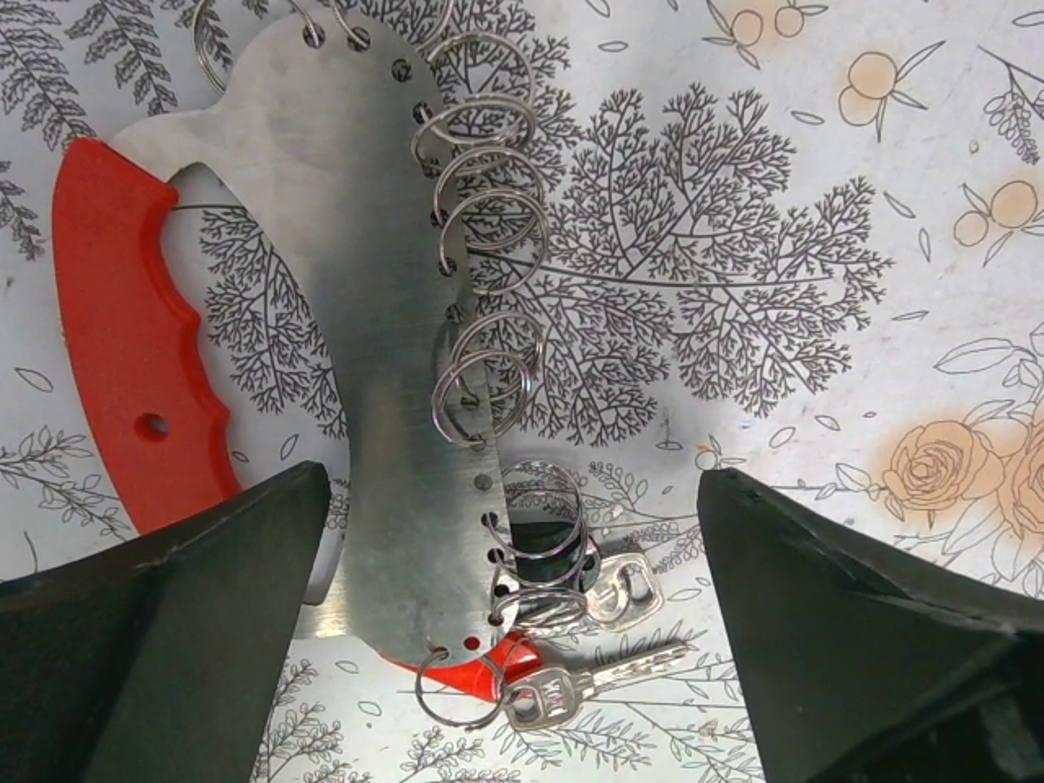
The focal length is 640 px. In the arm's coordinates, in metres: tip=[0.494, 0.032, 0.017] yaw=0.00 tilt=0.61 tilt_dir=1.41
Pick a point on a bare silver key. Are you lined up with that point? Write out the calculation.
Bare silver key: pixel (545, 697)
Where the gripper would land if lowered vertically: (508, 475)
Gap right in the image ≈ 0.010 m
Gap up in the image ≈ -0.069 m
Image right, in the arm's axes = (cos(yaw), sin(yaw)) = (cos(0.00), sin(0.00)) = (1.000, 0.000)
Image up, in the arm's axes = (-sin(yaw), cos(yaw)) = (0.000, 1.000)
Move = gap right × image right + gap up × image up = 0.010 × (1.000, 0.000) + (-0.069) × (0.000, 1.000) = (0.010, -0.069) m
Goal = tip + move = (0.494, 0.032) + (0.010, -0.069) = (0.504, -0.037) m
Length of the move = √(0.010² + (-0.069)²) = 0.070 m
Lined up (within 0.02 m)? 0.070 ≥ 0.02, so no
